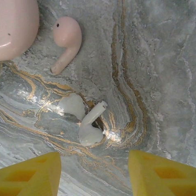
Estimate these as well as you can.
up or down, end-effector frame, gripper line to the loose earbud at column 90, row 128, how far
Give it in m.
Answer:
0.006 up
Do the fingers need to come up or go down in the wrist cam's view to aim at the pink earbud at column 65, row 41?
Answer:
up
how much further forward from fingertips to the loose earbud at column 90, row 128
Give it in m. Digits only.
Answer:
0.021
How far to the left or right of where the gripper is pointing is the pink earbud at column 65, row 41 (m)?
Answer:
0.015 left
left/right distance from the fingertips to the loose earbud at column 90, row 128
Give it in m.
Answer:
0.002 left
